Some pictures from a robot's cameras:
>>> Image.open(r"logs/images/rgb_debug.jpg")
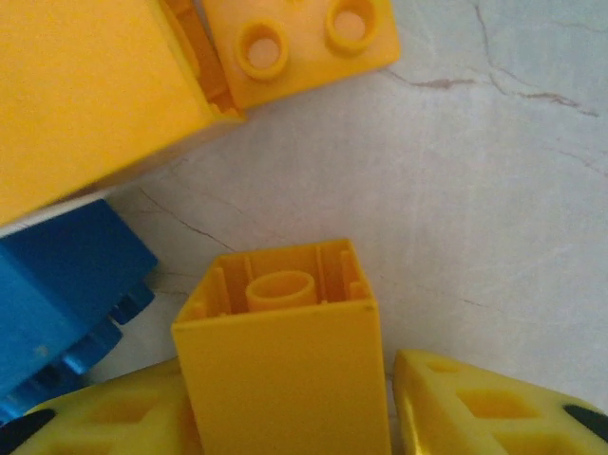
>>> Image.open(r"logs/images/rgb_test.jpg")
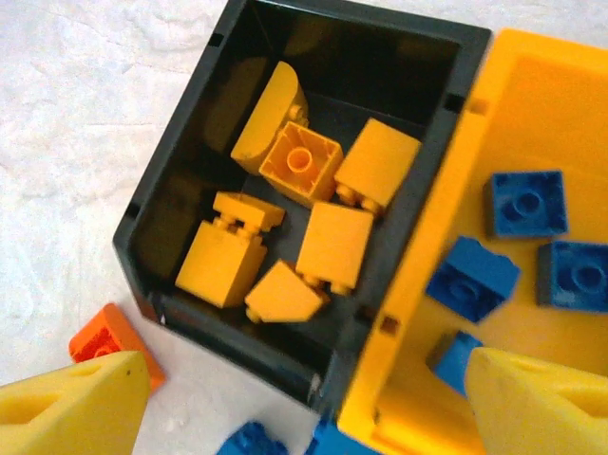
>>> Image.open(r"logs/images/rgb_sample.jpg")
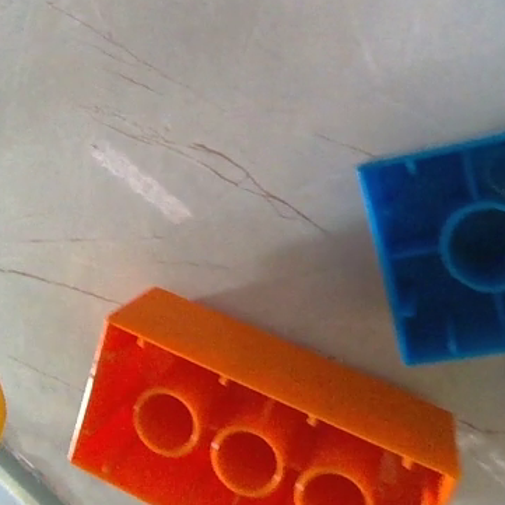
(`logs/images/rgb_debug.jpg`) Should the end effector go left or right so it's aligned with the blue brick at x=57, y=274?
Left
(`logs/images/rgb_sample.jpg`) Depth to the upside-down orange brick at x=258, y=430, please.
About 3.7 inches
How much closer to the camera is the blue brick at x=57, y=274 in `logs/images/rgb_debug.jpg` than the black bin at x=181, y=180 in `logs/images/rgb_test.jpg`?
4.8 inches
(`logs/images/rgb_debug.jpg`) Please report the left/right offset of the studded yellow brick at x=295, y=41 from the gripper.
Left: 0.1 inches
